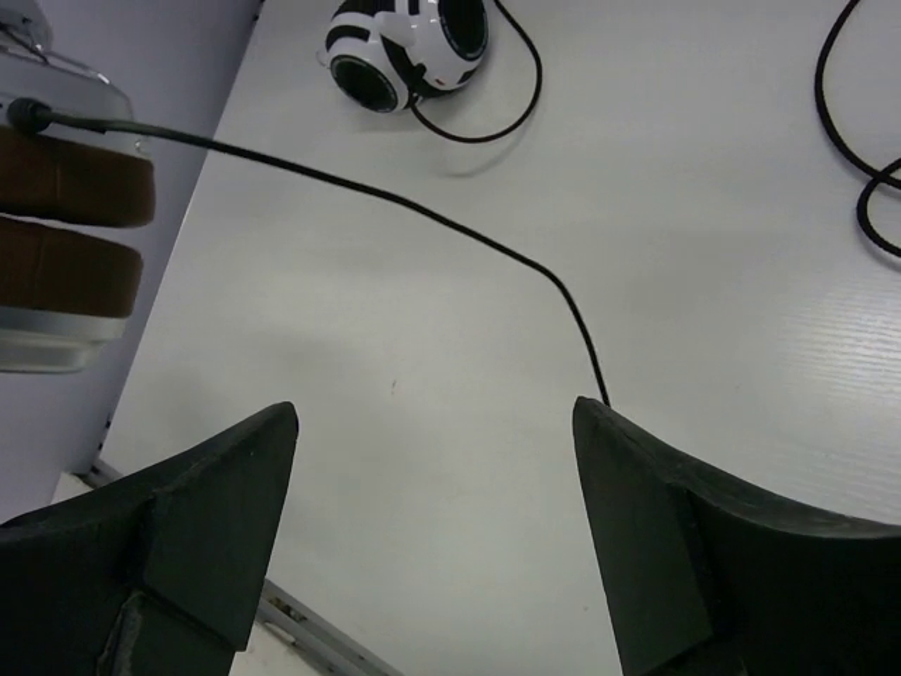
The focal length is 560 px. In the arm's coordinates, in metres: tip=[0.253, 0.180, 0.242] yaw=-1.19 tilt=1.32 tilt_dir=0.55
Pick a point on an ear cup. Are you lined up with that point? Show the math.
Ear cup: pixel (66, 182)
Spot straight below the gripper: (659, 494)
Offset right in the picture ≈ -0.087 m
Offset up in the picture ≈ 0.070 m
Picture right, in the arm's axes = (cos(yaw), sin(yaw)) = (cos(-1.19), sin(-1.19)) = (0.372, -0.928)
Picture up, in the arm's axes = (-sin(yaw), cos(yaw)) = (0.928, 0.372)
Move = offset right × picture right + offset up × picture up = -0.087 × (0.372, -0.928) + 0.070 × (0.928, 0.372) = (0.033, 0.107) m
New position = tip + move = (0.253, 0.180) + (0.033, 0.107) = (0.286, 0.287) m
Distance to move = √(0.033² + 0.107²) = 0.112 m
Lined up (within 0.02 m)? 0.112 ≥ 0.02, so no
